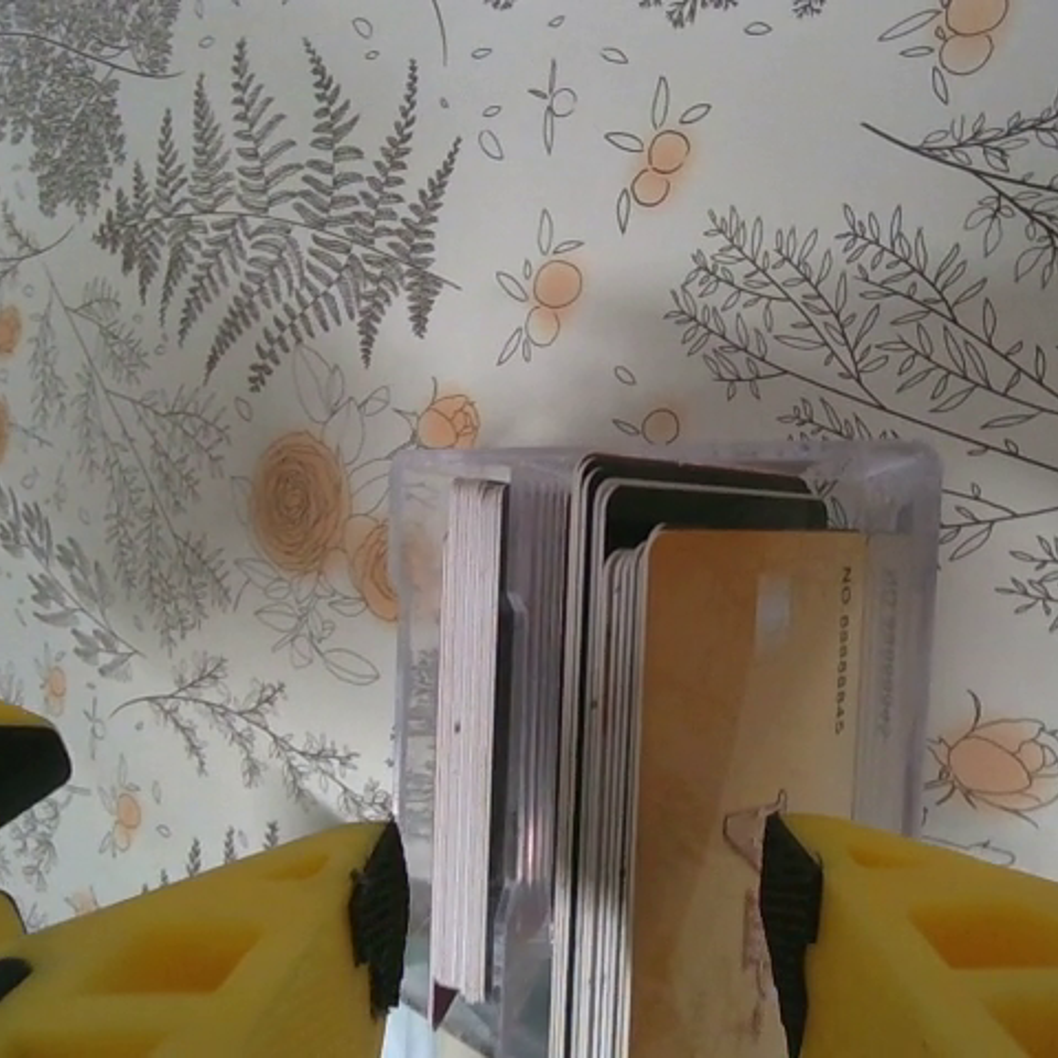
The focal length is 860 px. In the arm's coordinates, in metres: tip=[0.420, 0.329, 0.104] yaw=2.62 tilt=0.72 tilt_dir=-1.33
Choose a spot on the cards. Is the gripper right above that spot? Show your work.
Cards: at (746, 706)
Where the gripper would land: (601, 848)
Gap right in the image ≈ 0.012 m
Gap up in the image ≈ 0.015 m
Image right, in the arm's axes = (cos(yaw), sin(yaw)) = (cos(2.62), sin(2.62)) = (-0.867, 0.498)
Image up, in the arm's axes = (-sin(yaw), cos(yaw)) = (-0.498, -0.867)
Move = gap right × image right + gap up × image up = 0.012 × (-0.867, 0.498) + 0.015 × (-0.498, -0.867) = (-0.018, -0.007) m
Goal = tip + move = (0.420, 0.329) + (-0.018, -0.007) = (0.402, 0.322) m
Length of the move = √((-0.018)² + (-0.007)²) = 0.019 m
Lined up (within 0.02 m)? 0.019 < 0.02, so yes
